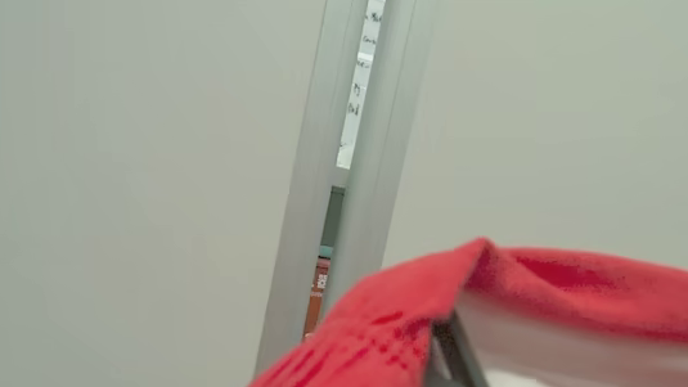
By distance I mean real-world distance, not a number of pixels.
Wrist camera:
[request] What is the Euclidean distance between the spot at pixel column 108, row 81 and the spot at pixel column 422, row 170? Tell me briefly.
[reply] Around 22.4 cm, point to point.
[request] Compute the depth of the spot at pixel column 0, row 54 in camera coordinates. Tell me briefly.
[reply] Somewhere near 38.2 cm.
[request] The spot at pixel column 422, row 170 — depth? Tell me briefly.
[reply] 47.9 cm.
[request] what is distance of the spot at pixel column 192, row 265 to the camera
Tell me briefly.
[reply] Looks like 41.9 cm.
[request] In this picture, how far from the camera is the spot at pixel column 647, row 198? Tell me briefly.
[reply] I'd say 55.3 cm.
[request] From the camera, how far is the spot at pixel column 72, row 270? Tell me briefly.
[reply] Depth: 39.4 cm.
